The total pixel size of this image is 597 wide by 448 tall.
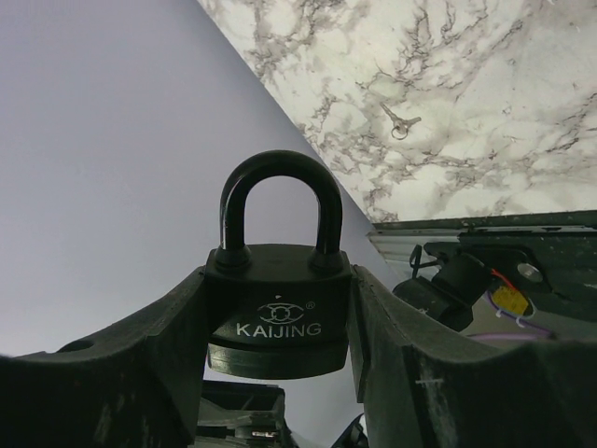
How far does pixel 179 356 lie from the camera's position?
0.309 feet

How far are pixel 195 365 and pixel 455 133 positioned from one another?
36.1 centimetres

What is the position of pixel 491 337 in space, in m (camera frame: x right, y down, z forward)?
(0.328, 0.191, 0.626)

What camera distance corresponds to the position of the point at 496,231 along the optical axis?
0.453 metres

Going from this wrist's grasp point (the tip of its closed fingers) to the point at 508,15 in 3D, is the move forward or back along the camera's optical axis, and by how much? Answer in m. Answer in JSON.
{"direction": "forward", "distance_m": 0.111}

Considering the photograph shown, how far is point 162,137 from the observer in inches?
26.52

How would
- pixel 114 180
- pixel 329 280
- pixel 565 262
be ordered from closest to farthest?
1. pixel 329 280
2. pixel 565 262
3. pixel 114 180

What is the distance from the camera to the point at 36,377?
46 mm

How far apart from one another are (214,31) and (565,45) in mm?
623

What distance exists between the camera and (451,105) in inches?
14.13

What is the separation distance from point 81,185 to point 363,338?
0.668m

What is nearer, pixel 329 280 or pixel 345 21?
pixel 329 280

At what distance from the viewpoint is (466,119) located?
35.7cm

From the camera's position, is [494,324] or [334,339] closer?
[334,339]

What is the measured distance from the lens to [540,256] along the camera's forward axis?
16.16 inches

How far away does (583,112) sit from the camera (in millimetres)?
266

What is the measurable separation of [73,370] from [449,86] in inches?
14.74

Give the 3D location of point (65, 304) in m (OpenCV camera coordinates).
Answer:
(-0.409, 0.136, 0.628)

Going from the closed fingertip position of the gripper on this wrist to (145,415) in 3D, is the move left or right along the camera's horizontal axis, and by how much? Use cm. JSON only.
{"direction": "left", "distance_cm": 2.6}

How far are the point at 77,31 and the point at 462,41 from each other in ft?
2.154

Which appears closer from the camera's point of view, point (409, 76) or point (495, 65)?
point (495, 65)

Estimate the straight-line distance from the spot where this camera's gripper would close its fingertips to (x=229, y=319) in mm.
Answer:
31

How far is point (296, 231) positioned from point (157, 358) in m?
0.662

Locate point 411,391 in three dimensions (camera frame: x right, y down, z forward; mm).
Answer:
(20, 30, 67)

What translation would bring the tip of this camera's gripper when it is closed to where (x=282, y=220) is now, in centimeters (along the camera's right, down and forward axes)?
(-3.3, -3.1, 58.4)

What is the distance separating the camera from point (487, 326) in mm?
617

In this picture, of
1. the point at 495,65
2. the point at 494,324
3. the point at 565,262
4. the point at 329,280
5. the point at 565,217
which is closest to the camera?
the point at 329,280
